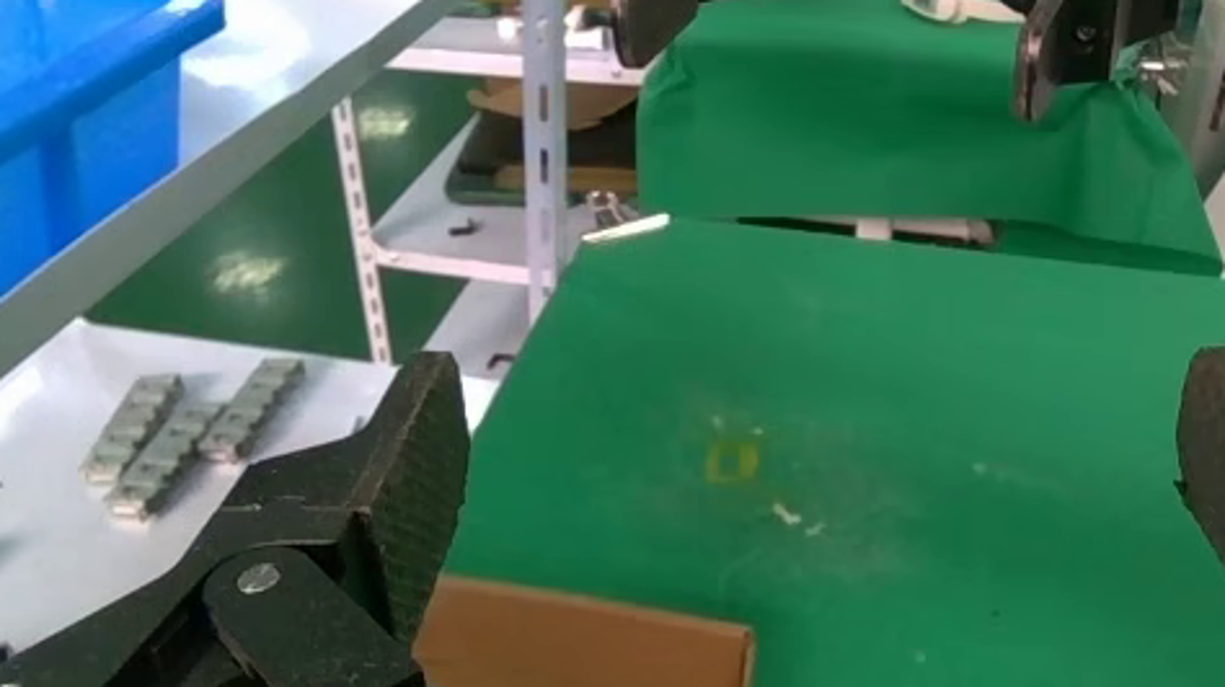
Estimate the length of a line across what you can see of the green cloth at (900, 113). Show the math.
Actual size ≈ 63.1 cm
Opposite edges: (648, 85), (1177, 144)
Apparent size = √((1177 - 648)² + (144 - 85)²) = 532 px
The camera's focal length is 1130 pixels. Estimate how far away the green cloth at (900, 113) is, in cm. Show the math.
Depth = focal length · actual size / apparent size = 1130 · 63.1 / 532 = 134.0 cm
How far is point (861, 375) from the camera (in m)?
0.757
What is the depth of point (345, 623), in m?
0.099
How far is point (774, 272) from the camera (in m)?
0.857
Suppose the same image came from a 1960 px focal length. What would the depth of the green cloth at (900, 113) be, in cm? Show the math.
Depth = focal length · actual size / apparent size = 1960 · 63.1 / 532 = 232.5 cm
